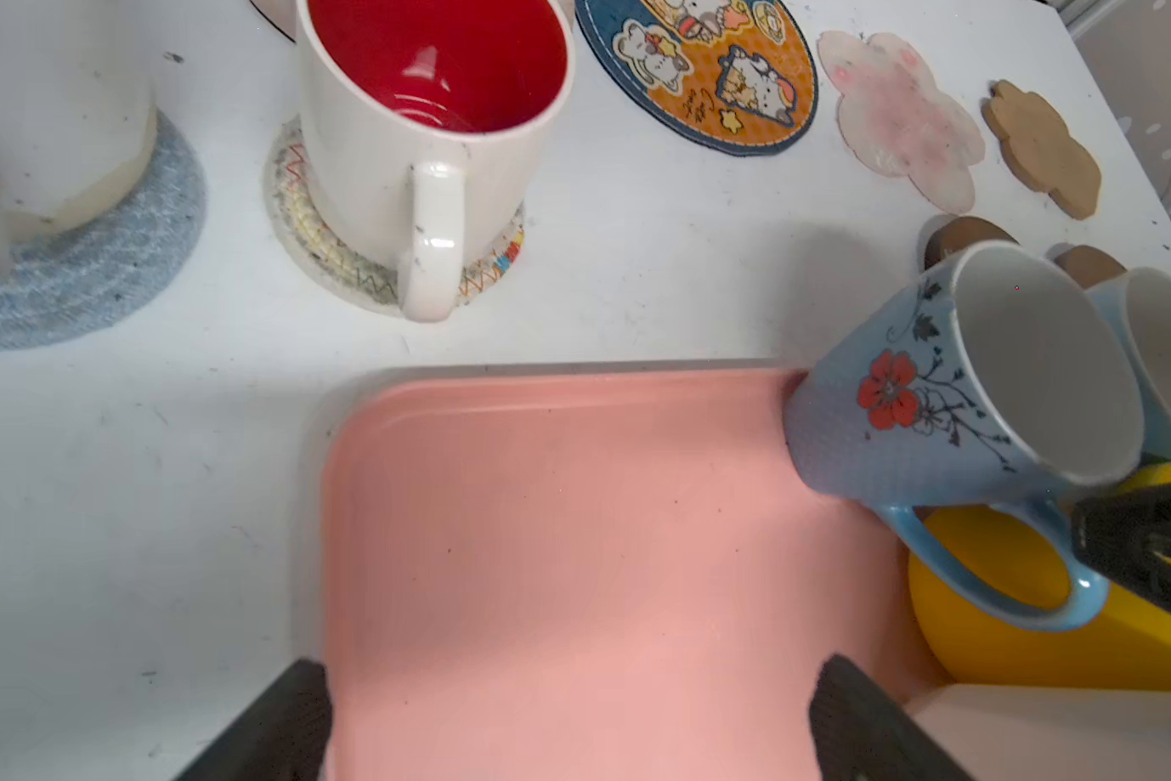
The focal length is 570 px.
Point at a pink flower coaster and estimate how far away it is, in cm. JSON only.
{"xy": [913, 136], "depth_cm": 41.3}
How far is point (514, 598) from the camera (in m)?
0.202
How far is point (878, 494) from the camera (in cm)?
22.9
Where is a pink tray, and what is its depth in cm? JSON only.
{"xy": [601, 589], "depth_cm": 21.5}
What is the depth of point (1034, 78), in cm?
53.2
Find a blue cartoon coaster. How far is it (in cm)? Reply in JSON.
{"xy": [692, 33], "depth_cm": 36.0}
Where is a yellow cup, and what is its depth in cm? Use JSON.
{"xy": [1134, 649], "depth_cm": 19.1}
